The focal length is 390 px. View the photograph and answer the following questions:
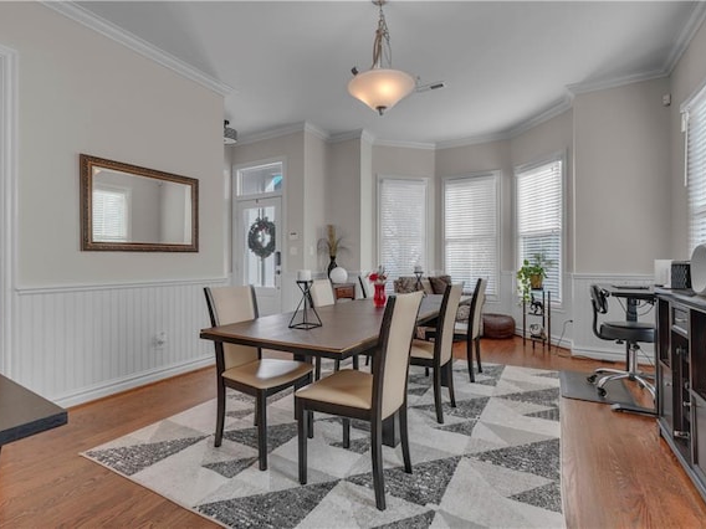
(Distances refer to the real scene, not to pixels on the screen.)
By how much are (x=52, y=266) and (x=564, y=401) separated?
3952 mm

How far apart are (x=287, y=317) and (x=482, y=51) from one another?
294cm

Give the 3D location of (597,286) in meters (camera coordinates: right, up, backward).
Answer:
(1.96, -0.17, -3.16)

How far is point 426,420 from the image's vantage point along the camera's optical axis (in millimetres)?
2642

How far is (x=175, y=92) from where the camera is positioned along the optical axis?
3721 mm

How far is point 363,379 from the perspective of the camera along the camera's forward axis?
2067 mm

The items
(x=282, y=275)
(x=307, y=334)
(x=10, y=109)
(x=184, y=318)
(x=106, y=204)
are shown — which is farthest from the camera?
(x=282, y=275)

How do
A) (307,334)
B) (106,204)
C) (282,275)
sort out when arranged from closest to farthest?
(307,334), (106,204), (282,275)

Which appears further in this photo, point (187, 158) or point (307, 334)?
point (187, 158)

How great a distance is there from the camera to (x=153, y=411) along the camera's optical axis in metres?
2.85

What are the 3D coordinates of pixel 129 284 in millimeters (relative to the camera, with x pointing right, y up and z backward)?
(-1897, -174, -3324)

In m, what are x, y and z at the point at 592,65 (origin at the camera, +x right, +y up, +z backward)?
(2.31, 1.93, -3.79)

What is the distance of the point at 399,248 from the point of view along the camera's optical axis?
6.17 meters

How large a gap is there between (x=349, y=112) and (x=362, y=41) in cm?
163

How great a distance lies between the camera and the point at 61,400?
286cm

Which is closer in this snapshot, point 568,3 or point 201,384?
point 568,3

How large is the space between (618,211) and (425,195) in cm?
275

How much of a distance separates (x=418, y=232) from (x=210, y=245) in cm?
334

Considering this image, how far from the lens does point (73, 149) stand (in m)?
2.94

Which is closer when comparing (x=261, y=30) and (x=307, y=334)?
(x=307, y=334)

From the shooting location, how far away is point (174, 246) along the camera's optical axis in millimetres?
3713

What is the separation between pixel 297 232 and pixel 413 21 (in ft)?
9.96

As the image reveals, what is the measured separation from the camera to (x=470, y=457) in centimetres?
216
